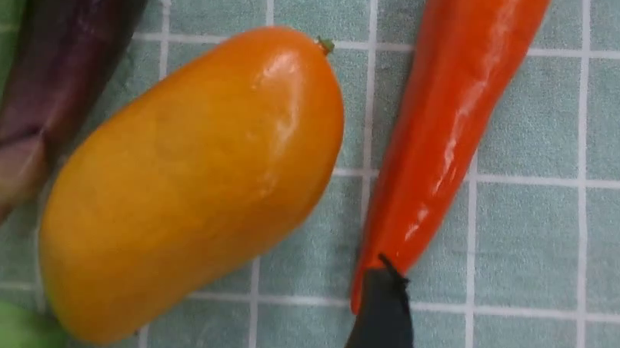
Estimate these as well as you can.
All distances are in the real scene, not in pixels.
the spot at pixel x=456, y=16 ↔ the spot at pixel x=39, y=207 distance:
16.9 cm
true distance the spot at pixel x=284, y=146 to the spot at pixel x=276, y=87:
1.8 cm
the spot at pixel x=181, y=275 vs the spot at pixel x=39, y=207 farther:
the spot at pixel x=39, y=207
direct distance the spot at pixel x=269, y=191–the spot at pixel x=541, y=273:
11.2 cm
